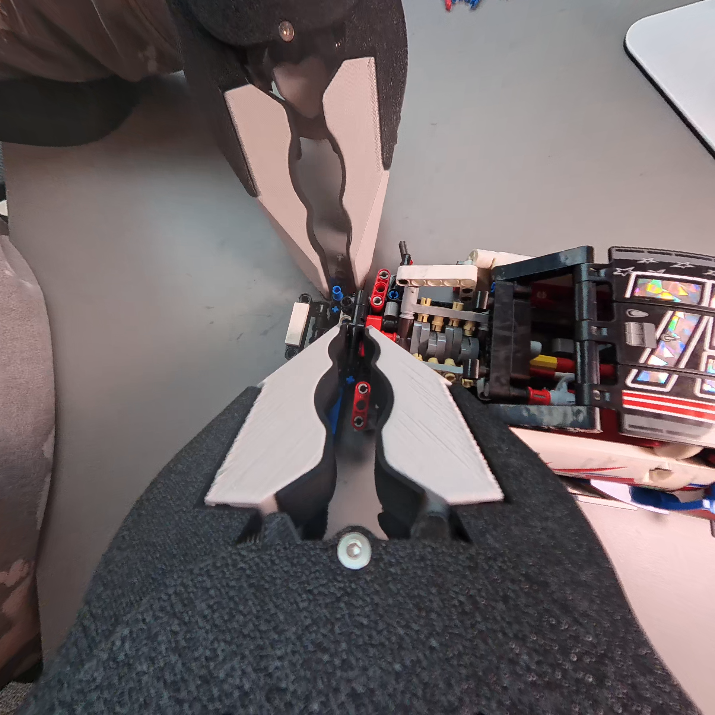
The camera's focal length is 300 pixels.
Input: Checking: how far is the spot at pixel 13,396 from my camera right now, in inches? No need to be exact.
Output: Looks like 6 in.
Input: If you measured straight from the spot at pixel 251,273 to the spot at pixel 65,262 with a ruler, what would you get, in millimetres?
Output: approx 132 mm
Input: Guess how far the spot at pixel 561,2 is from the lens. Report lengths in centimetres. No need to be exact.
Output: The spot at pixel 561,2 sits about 26 cm away.
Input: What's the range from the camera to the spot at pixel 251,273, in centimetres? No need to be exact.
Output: Maybe 20 cm.
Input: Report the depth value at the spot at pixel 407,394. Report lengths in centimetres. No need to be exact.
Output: The depth is 9 cm.
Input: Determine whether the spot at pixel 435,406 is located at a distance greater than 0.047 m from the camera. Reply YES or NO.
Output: YES.
